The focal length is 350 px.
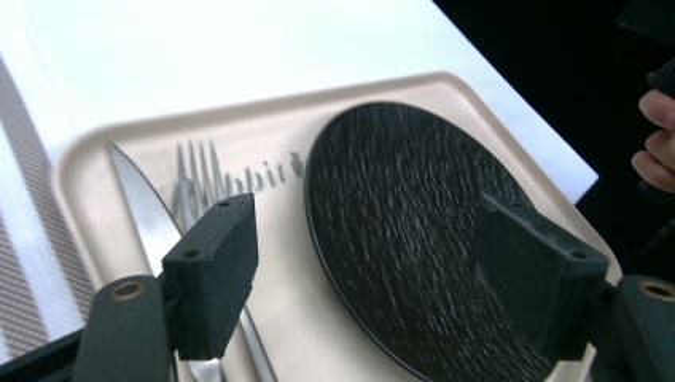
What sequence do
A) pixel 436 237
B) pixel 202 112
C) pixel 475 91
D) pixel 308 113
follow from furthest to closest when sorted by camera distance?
pixel 475 91 → pixel 308 113 → pixel 436 237 → pixel 202 112

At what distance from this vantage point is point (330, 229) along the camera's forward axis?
19.5 centimetres

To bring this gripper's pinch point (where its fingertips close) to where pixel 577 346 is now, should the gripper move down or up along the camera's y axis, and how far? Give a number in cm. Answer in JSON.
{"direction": "down", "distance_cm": 2.6}

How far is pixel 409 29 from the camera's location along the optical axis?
1.432ft

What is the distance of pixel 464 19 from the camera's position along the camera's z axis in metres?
0.74

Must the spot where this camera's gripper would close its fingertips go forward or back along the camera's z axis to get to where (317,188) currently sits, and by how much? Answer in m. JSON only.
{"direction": "forward", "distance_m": 0.094}

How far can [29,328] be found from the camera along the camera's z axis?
131 millimetres

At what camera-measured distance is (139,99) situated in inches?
8.07

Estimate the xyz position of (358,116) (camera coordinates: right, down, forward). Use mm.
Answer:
(17, -55, 260)

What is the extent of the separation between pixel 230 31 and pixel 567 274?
0.936 ft

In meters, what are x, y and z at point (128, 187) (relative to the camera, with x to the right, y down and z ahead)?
(-0.103, -0.002, 0.171)

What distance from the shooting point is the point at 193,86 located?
0.23 meters

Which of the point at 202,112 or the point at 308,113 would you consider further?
the point at 308,113

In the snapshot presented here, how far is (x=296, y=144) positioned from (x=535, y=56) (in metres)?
0.68

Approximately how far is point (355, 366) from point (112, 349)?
0.15 meters

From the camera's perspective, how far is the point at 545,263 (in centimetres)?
7.3

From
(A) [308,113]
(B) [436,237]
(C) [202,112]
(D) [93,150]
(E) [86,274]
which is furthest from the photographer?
(A) [308,113]

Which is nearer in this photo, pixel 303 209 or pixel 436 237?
pixel 303 209

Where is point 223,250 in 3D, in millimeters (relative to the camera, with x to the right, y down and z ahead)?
(-25, 13, 77)

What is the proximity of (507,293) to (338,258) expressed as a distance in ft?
0.36

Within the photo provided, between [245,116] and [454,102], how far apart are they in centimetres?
24.2

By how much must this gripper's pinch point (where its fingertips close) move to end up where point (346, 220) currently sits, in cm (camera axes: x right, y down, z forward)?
(-0.4, 1.2, 9.6)

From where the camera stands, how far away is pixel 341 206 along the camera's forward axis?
21.3 cm

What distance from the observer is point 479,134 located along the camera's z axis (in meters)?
0.36

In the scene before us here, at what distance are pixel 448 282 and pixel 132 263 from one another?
179 millimetres

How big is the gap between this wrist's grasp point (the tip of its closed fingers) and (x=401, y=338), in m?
0.10

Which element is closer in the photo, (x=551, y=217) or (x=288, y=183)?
(x=288, y=183)
